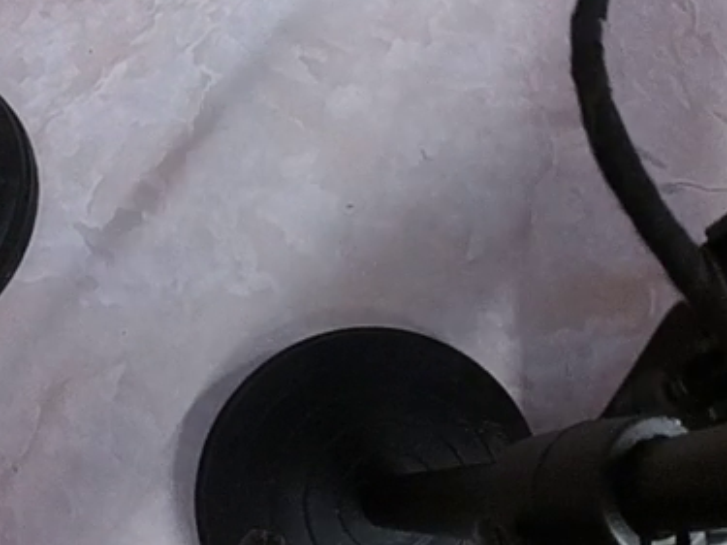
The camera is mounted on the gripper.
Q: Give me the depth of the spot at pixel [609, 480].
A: around 10.5 centimeters
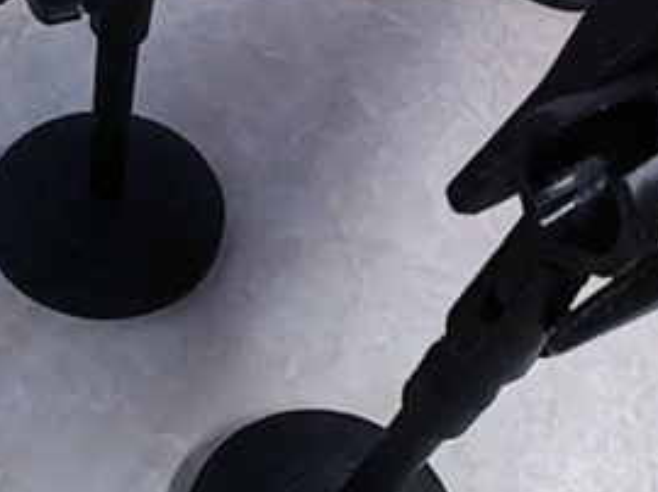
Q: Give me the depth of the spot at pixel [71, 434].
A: around 32.9 centimeters
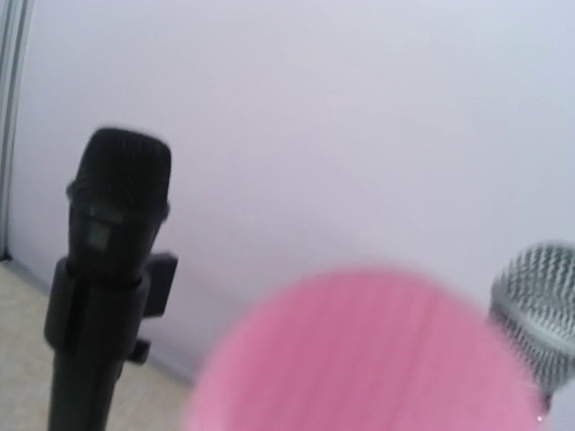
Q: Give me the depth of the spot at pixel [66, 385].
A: around 22.3 centimeters
